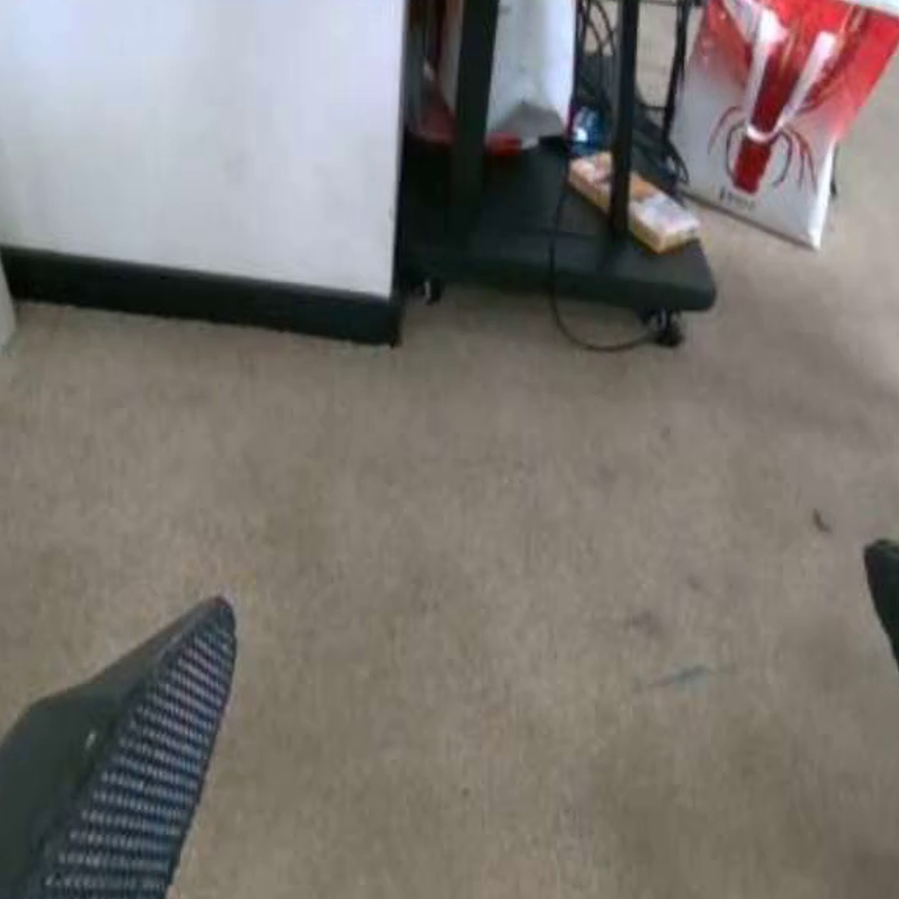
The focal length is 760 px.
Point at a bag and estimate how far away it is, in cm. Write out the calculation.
Position in the image: (797, 36)
Edge pixels: (690, 58), (852, 115)
Span in pixels = √((852 - 690)² + (115 - 58)²) = 172 px
Actual span ≈ 25.1 cm
Distance = focal length × actual span / span in pixels = 760 × 25.1 / 172 = 110.9 cm
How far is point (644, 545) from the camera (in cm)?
77.4
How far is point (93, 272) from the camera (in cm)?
83.3
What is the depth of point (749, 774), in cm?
63.4
